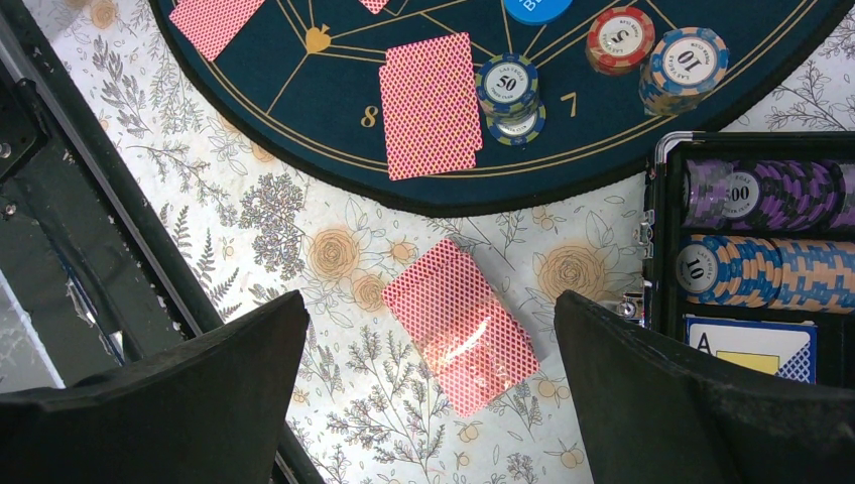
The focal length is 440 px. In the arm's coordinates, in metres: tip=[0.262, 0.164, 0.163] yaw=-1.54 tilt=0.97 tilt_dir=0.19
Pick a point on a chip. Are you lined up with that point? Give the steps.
Chip: pixel (621, 34)
Where the gripper would land if lowered vertically: (480, 291)
Error right in the image: about 0.093 m
Error up in the image: about 0.163 m
Image right, in the arm's axes = (cos(yaw), sin(yaw)) = (cos(-1.54), sin(-1.54)) = (0.031, -1.000)
Image up, in the arm's axes = (-sin(yaw), cos(yaw)) = (1.000, 0.031)
Move = error right * image right + error up * image up = 0.093 * (0.031, -1.000) + 0.163 * (1.000, 0.031) = (0.166, -0.088) m
Target = tip + move = (0.262, 0.164) + (0.166, -0.088) = (0.428, 0.076) m
Length of the move = sqrt(0.166^2 + (-0.088)^2) = 0.188 m
Lined up (within 0.02 m)? 0.188 >= 0.02, so no
